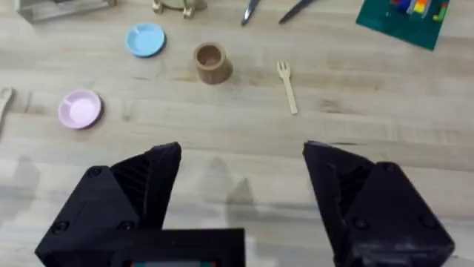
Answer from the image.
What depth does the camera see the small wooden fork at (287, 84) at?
That's 20.6 inches.

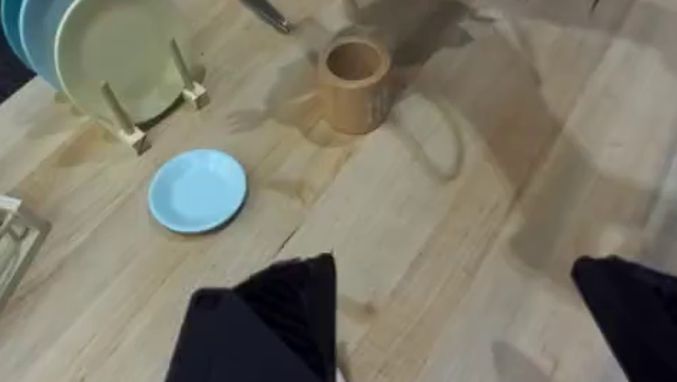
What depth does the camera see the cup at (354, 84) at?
That's 16.0 inches.

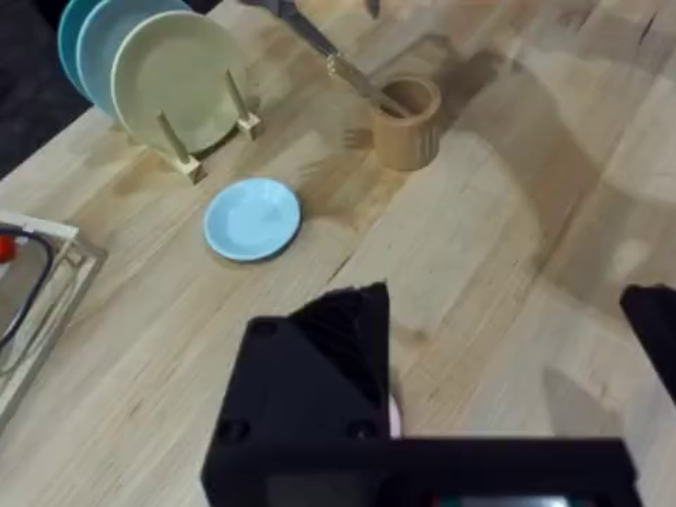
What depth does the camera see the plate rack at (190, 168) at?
That's 17.4 inches.

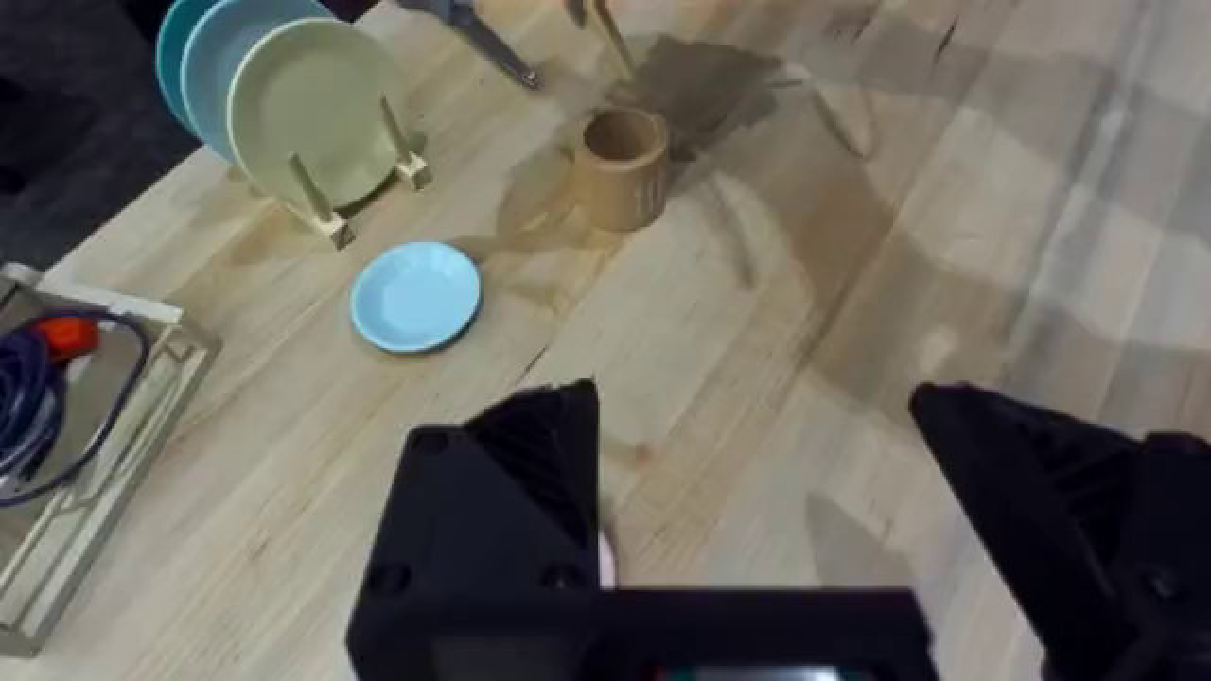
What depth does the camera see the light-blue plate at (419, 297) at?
That's 16.9 inches.

